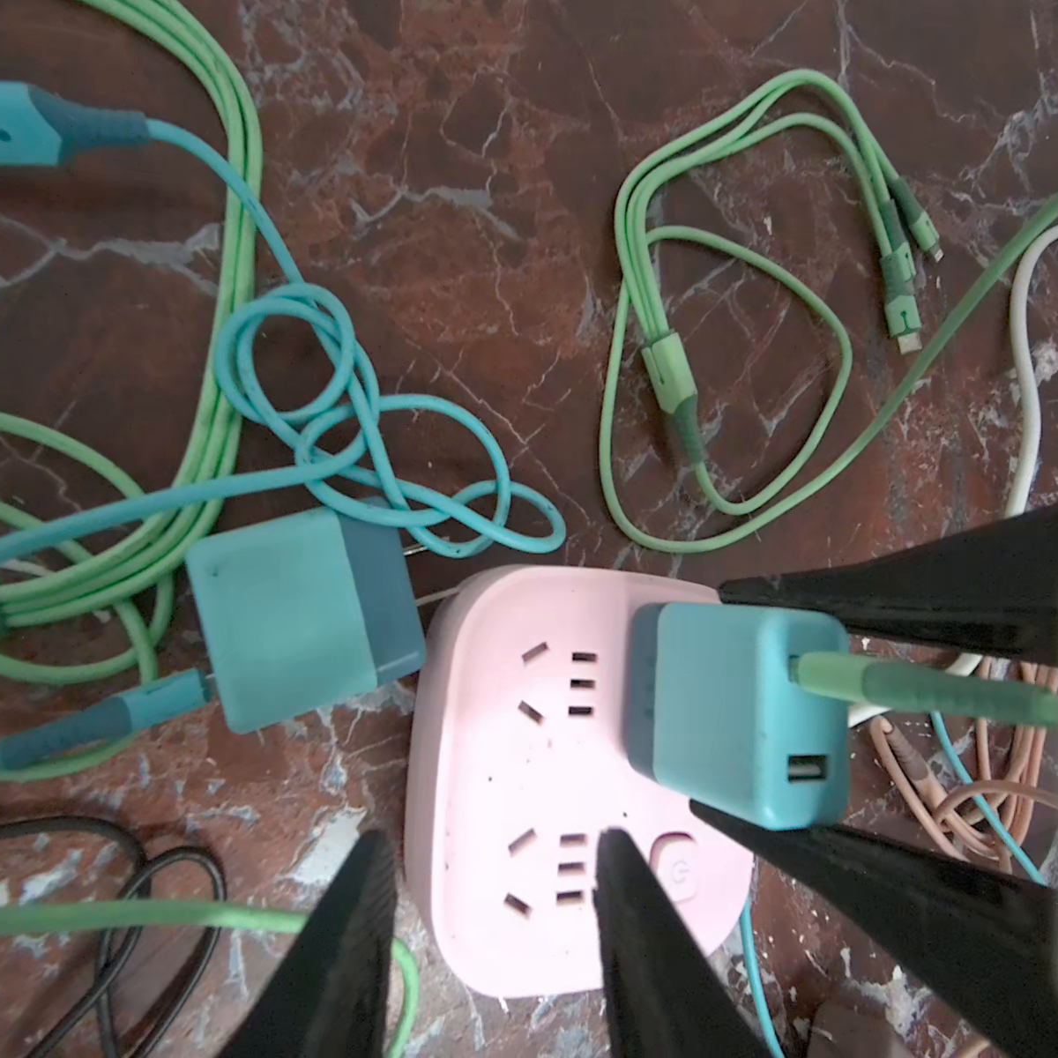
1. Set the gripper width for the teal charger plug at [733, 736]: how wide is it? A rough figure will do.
0.05 metres
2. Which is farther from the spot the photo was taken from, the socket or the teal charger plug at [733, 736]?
the socket
